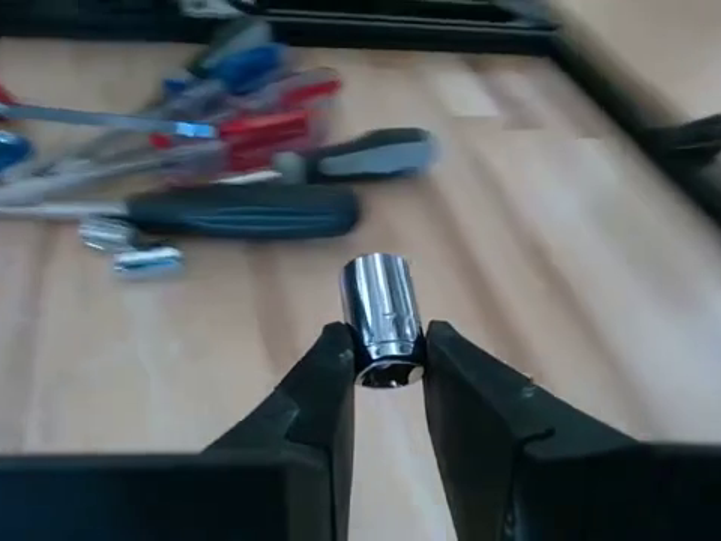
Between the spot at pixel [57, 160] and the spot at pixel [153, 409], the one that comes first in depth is the spot at pixel [153, 409].
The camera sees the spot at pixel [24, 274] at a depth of 8.3 in.
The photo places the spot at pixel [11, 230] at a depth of 8.8 in.
